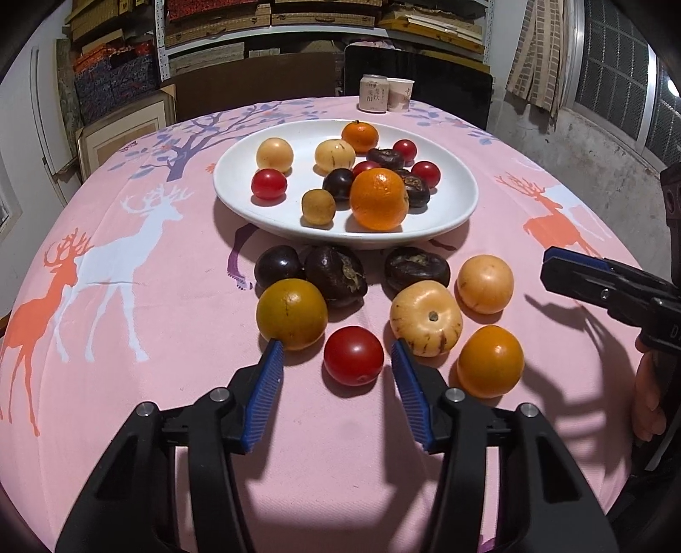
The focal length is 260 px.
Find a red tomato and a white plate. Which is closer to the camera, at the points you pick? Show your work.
Red tomato: pixel (353, 356), depth: about 11.6 cm
White plate: pixel (237, 186), depth: about 22.2 cm
Comparison: 11.6 < 22.2
Closer to the camera: red tomato
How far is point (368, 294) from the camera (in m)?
0.17
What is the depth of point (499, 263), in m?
0.15
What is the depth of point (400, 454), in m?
0.10
